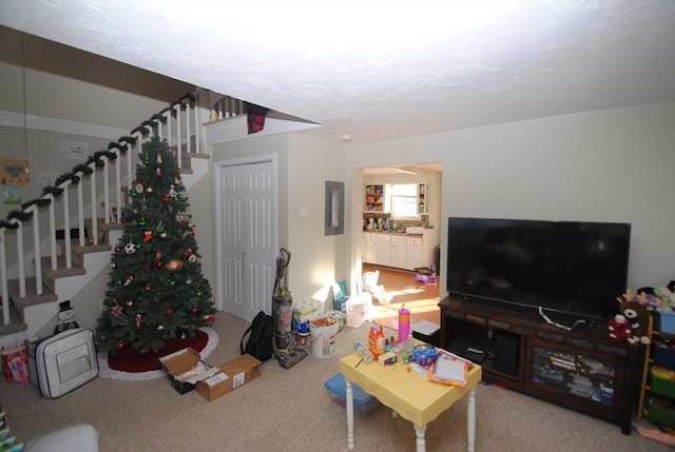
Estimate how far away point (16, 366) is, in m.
2.658
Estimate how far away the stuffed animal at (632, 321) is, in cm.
211.3
